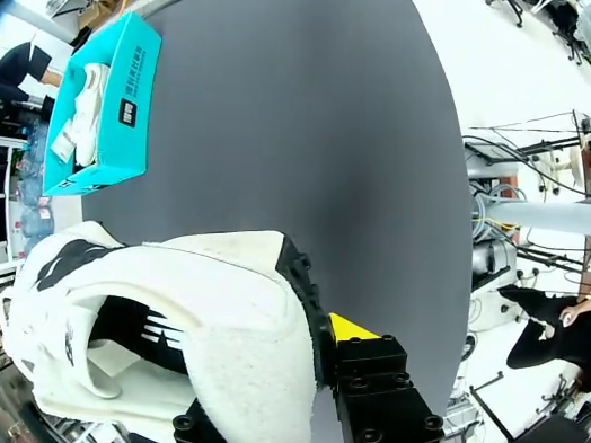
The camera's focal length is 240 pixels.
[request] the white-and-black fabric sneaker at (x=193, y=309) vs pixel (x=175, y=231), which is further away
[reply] Pixel (x=175, y=231) is further.
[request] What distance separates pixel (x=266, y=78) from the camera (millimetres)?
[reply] Maybe 422 millimetres.
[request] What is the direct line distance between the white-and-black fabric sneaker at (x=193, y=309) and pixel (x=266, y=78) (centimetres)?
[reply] It's about 47.9 centimetres.
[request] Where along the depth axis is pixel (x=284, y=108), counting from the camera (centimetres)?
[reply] It's about 42.3 centimetres away.
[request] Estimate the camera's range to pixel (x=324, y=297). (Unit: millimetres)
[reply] That's 437 millimetres.
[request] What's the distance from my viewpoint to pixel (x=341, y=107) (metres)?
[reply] That's 0.413 metres.
